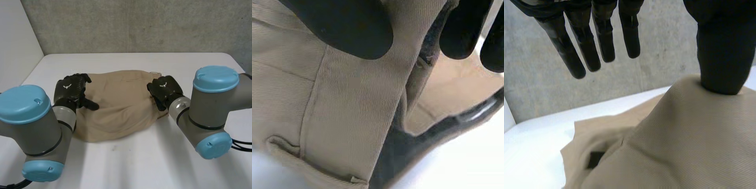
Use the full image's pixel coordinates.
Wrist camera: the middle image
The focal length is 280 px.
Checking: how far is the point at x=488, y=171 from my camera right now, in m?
0.29
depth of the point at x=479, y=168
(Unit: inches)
11
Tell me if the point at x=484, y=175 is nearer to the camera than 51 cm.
yep
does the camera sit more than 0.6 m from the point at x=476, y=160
nope
